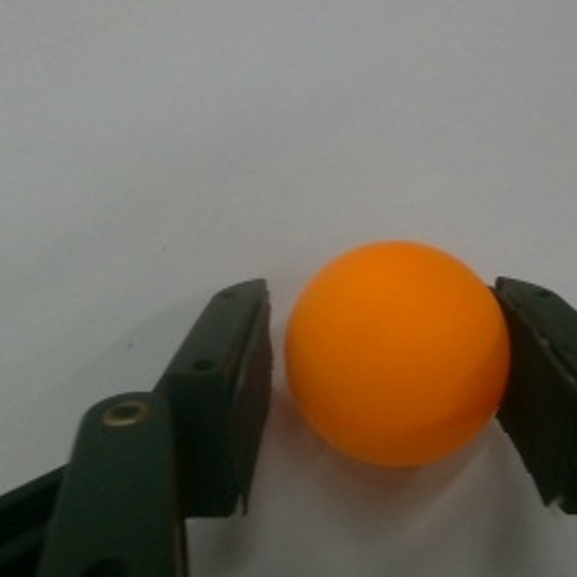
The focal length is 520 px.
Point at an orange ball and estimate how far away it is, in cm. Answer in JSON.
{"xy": [397, 340], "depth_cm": 6.9}
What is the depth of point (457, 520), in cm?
10.0
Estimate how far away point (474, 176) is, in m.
0.15
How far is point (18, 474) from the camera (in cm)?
9.4
